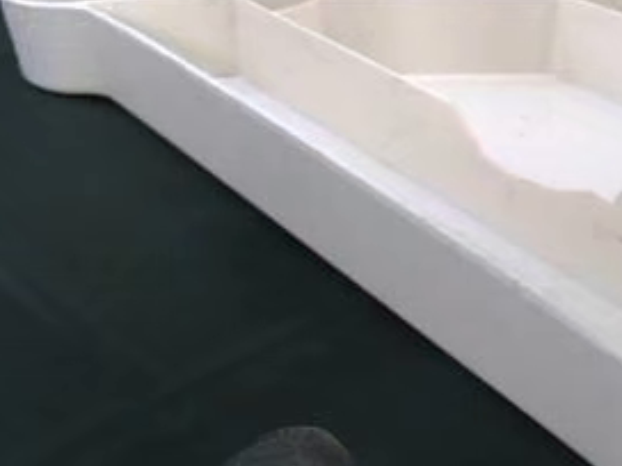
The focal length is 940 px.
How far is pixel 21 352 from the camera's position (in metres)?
0.274

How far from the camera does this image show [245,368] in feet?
0.827

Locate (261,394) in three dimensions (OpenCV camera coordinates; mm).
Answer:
(-12, 41, 242)

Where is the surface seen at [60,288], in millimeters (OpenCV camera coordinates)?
(-73, 18, 297)

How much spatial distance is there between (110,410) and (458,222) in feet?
0.332

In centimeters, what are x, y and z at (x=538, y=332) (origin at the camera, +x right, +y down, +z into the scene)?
(5.0, 2.2, 20.2)

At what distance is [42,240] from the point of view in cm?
32.1

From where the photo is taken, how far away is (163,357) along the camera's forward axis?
26.3 cm

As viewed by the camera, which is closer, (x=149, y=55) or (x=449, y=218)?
(x=449, y=218)

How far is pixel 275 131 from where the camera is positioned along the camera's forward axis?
0.939ft

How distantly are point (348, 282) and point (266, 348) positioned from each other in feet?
0.115

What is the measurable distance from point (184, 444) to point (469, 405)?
70mm

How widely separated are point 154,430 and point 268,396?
0.029 meters

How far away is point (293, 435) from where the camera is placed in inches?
3.79

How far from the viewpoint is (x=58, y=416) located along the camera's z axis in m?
0.250

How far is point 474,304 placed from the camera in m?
0.222

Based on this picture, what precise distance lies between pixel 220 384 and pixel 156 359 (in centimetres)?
2.3

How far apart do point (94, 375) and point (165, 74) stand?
0.125 meters

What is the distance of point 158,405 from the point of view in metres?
0.247
